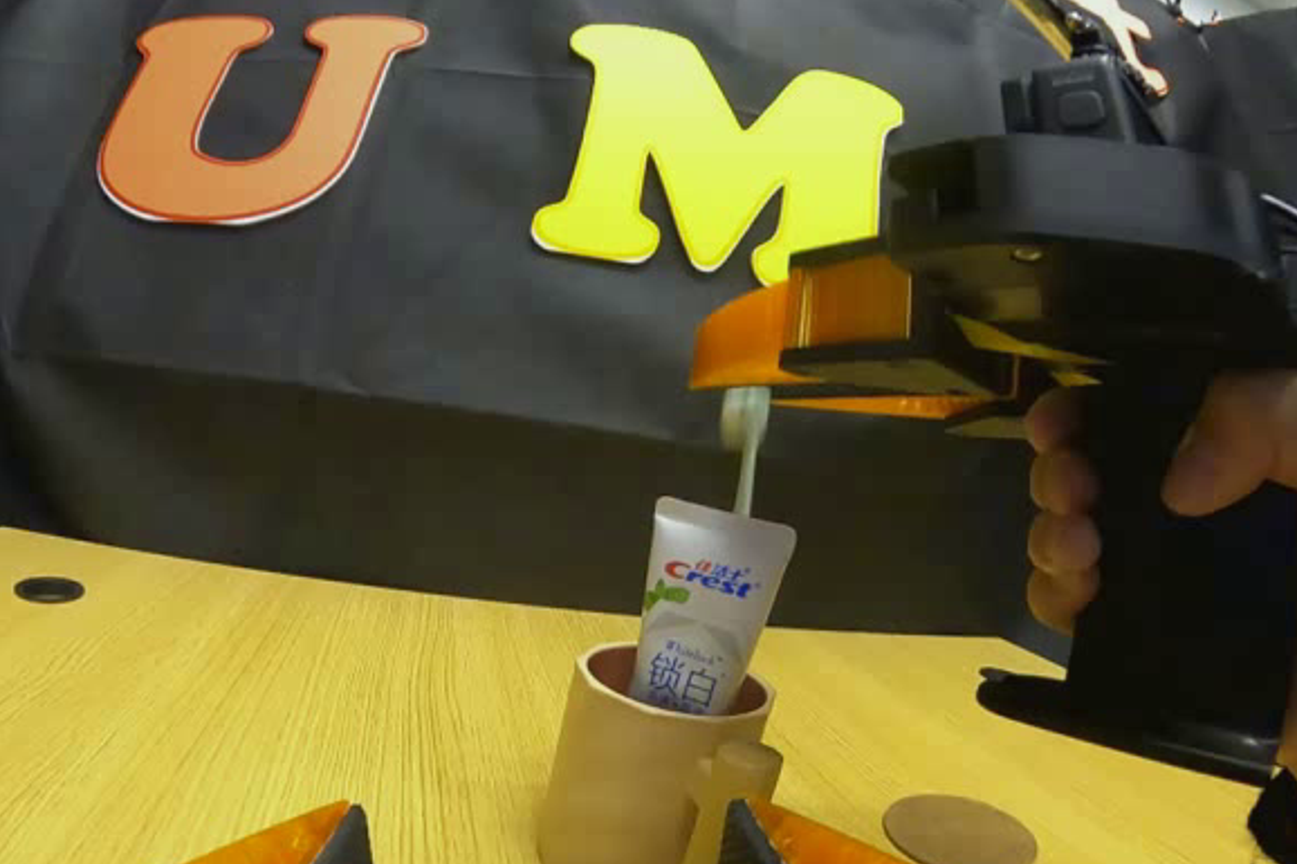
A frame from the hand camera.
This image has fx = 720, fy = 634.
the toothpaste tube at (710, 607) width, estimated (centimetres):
4
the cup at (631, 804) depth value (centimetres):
22
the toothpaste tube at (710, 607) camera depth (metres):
0.21
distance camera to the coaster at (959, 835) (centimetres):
29
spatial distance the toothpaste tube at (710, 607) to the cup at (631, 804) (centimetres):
8
